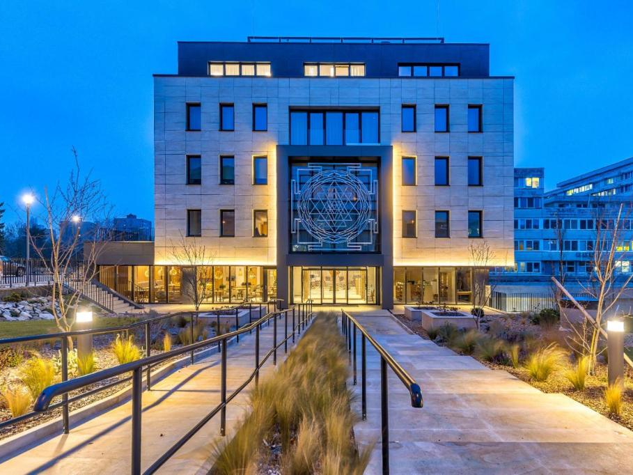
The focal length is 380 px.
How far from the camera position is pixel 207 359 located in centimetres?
898

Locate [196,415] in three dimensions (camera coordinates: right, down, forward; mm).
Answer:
(-1575, 2337, 4989)

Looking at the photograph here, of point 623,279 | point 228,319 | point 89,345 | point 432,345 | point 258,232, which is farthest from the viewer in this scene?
point 623,279

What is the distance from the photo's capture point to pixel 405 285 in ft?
81.7

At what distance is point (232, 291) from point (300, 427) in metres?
21.4

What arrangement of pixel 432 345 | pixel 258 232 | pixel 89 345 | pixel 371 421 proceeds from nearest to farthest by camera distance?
pixel 371 421, pixel 89 345, pixel 432 345, pixel 258 232

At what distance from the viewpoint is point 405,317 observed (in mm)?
19692

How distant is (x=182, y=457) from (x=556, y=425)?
4788 millimetres

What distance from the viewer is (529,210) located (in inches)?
2190

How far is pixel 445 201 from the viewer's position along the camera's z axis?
24.6 m

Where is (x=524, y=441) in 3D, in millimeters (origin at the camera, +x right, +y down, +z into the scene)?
(2511, 2473, 4584)

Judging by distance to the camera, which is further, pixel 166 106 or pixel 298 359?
pixel 166 106

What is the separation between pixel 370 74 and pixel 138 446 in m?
27.7

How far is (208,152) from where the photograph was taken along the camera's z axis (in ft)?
80.5

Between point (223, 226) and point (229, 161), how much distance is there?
4241mm

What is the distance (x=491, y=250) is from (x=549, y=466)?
22217mm

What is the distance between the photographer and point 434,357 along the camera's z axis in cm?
977

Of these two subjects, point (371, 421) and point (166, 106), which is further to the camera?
point (166, 106)

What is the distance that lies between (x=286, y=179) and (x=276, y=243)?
411 centimetres

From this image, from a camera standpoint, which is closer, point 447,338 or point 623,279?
point 447,338

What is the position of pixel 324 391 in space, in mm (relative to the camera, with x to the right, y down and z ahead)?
(101, 2050, 5043)

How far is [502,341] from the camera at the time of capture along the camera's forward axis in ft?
32.8

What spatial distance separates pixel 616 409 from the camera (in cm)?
538
